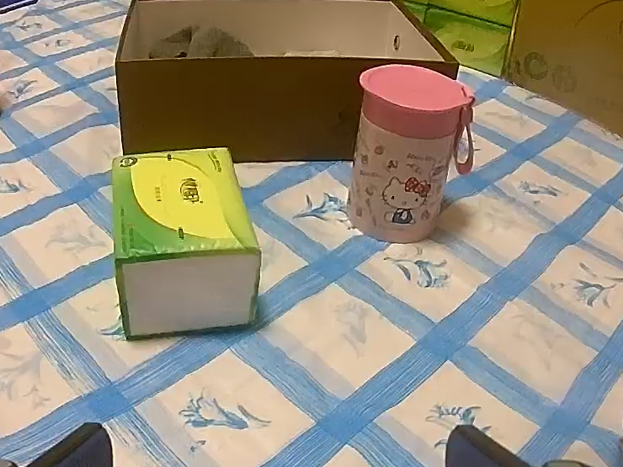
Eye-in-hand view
Prompt: If a hook dragged the green tissue pack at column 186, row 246 horizontally until it lined up with the picture's centre, would it move right or left?
Response: right

Prompt: Mirror this picture across its vertical midline: is the green tissue pack now right or left of centre?
Response: right

Prompt: Would turning the camera right reduce the error in centring the pink Hello Kitty cup?
Response: yes

Prompt: In image coordinates where y increases downward, which object has the bigger y value: the pink Hello Kitty cup or the green tissue pack?
Response: the green tissue pack

